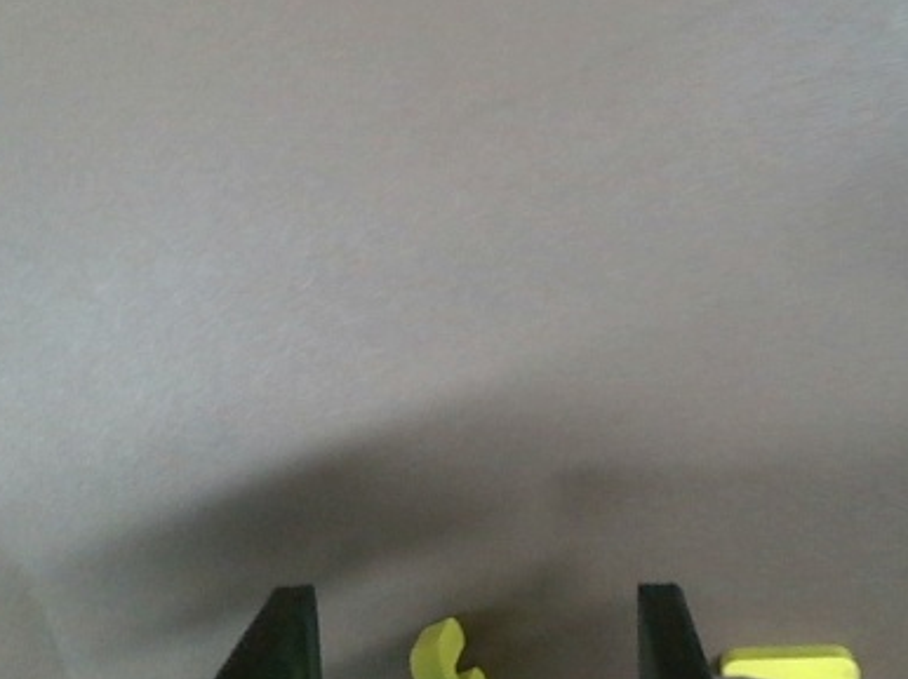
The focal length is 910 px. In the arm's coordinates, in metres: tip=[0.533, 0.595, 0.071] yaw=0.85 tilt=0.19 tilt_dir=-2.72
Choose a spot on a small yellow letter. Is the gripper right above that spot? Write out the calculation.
Small yellow letter: pixel (445, 675)
Where the gripper would land: (541, 511)
Gap right in the image ≈ -0.021 m
Gap up in the image ≈ -0.037 m
Image right, in the arm's axes = (cos(yaw), sin(yaw)) = (cos(0.85), sin(0.85)) = (0.660, 0.751)
Image up, in the arm's axes = (-sin(yaw), cos(yaw)) = (-0.751, 0.660)
Move = gap right × image right + gap up × image up = -0.021 × (0.660, 0.751) + (-0.037) × (-0.751, 0.660) = (0.014, -0.040) m
Target = tip + move = (0.533, 0.595) + (0.014, -0.040) = (0.547, 0.555) m
Distance to move = √(0.014² + (-0.040)²) = 0.042 m
Lined up (within 0.02 m)? 0.042 ≥ 0.02, so no
